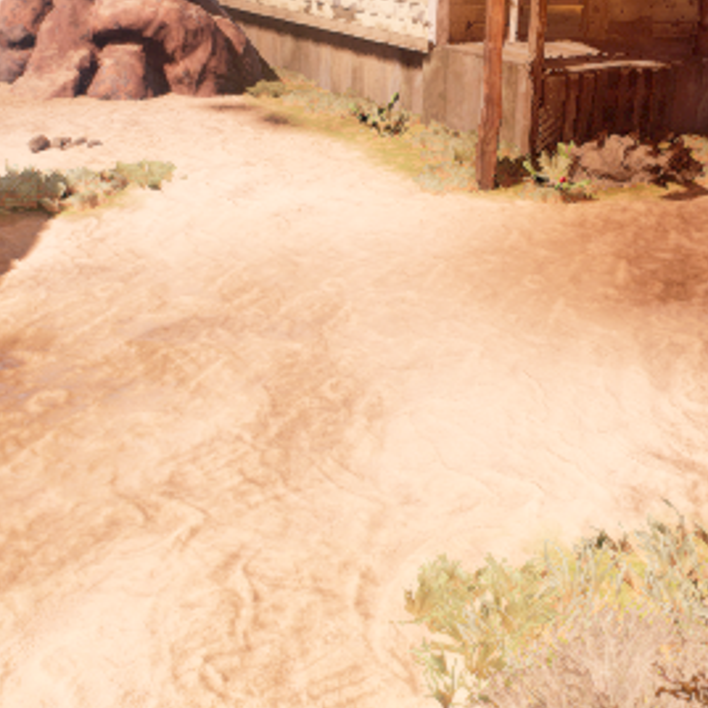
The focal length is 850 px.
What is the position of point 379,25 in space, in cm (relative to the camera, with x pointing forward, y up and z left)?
(1065, 424, -35)

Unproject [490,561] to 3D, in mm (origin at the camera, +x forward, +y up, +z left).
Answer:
(3148, -753, -517)

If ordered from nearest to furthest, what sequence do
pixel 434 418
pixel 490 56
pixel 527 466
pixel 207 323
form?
pixel 527 466 < pixel 434 418 < pixel 207 323 < pixel 490 56

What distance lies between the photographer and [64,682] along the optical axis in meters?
2.94

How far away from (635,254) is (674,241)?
54 cm

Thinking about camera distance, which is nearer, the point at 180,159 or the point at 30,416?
the point at 30,416

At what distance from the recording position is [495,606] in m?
2.89

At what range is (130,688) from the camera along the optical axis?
2932 mm

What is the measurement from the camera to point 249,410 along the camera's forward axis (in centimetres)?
438

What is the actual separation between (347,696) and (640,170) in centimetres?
634

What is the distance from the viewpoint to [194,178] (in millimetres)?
8088

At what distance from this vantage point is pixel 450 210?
7.31 metres

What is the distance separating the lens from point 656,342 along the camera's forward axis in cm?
499

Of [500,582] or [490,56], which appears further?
[490,56]

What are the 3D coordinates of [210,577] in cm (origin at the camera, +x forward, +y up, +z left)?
(334, -80, 49)

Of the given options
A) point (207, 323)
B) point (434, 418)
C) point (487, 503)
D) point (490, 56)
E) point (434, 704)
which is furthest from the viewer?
point (490, 56)

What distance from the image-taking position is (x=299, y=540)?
352cm

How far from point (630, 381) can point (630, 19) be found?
8.76m

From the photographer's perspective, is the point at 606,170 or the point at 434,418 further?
the point at 606,170

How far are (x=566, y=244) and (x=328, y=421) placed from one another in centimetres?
316

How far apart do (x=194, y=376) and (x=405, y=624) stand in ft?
6.87

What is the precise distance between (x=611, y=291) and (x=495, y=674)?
3.68 meters

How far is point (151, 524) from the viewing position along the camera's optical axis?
3.64m
